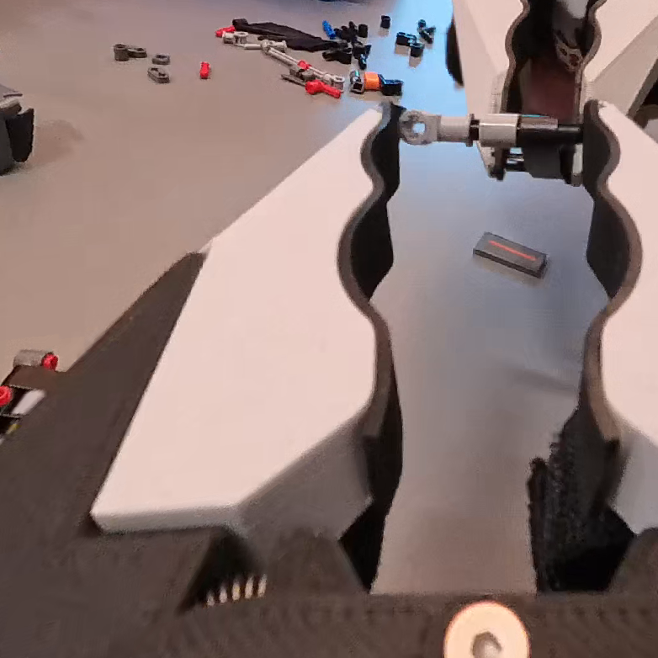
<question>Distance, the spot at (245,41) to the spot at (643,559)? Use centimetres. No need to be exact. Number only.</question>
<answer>45</answer>
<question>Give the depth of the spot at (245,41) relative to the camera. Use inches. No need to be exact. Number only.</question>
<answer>18</answer>
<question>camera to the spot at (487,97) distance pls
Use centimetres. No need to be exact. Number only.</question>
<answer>16</answer>
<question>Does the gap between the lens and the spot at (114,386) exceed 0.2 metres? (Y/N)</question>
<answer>N</answer>
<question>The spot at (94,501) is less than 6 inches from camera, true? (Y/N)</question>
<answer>Y</answer>
